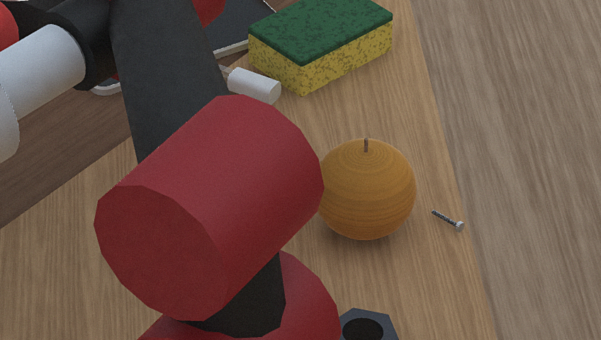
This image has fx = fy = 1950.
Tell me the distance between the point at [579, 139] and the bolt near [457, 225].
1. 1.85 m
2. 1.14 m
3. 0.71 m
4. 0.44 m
2.
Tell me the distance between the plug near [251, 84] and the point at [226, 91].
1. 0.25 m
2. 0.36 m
2.
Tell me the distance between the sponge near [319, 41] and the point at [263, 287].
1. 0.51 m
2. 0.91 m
1.
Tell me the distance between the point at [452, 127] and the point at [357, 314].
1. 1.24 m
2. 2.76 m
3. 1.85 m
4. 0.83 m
1.
